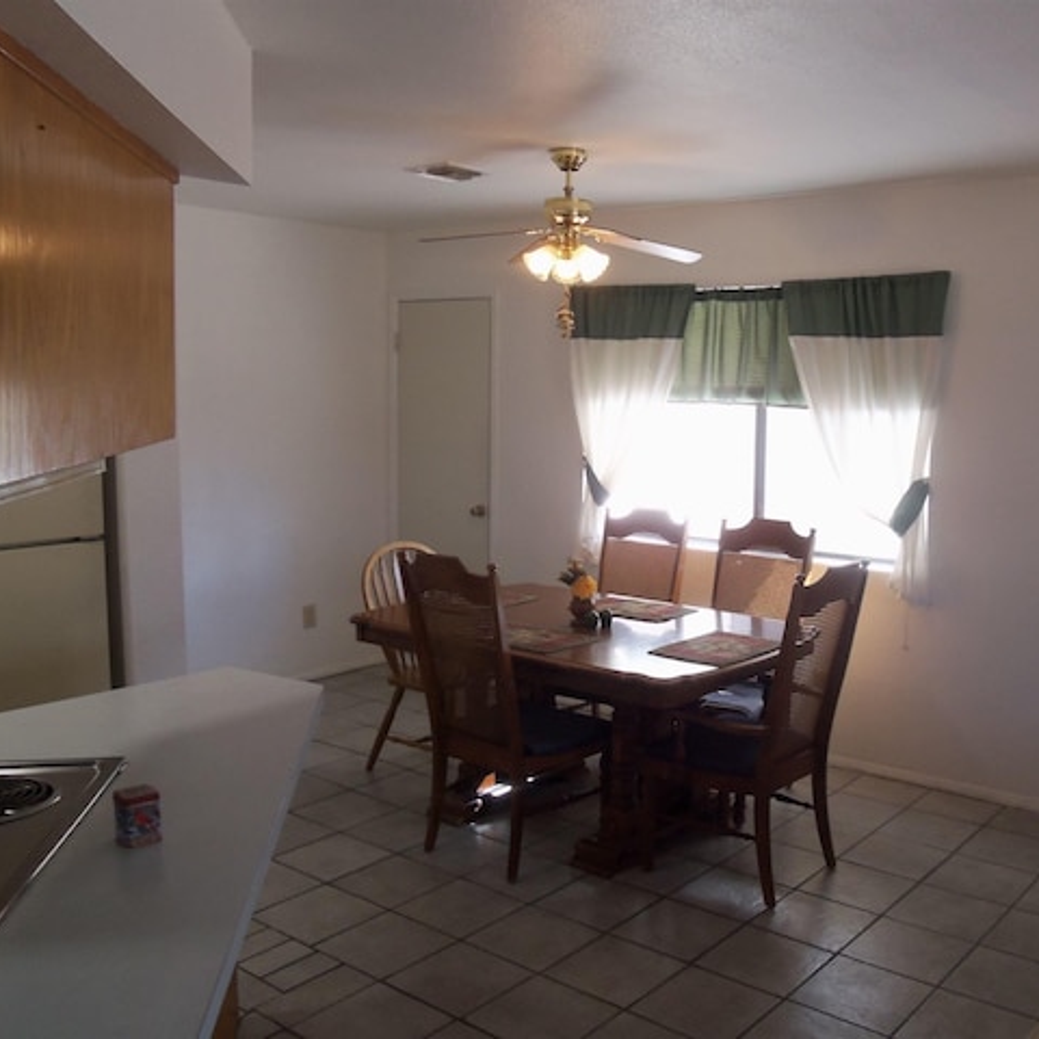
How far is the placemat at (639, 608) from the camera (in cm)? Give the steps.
Endpoints: (598, 602), (692, 611)
Physical span: about 35.8 cm
Span in pixels = sqrt((692 - 598)^2 + (611 - 602)^2) = 94 px
Focal length: about 1110 px
Distance = focal length * physical span / span in pixels = 1110 * 35.8 / 94 = 422.7 cm
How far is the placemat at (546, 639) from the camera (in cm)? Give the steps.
Endpoints: (507, 634), (595, 640)
Physical span: about 29.2 cm
Span in pixels = sqrt((595 - 507)^2 + (640 - 634)^2) = 88 px
Distance = focal length * physical span / span in pixels = 1110 * 29.2 / 88 = 368.3 cm
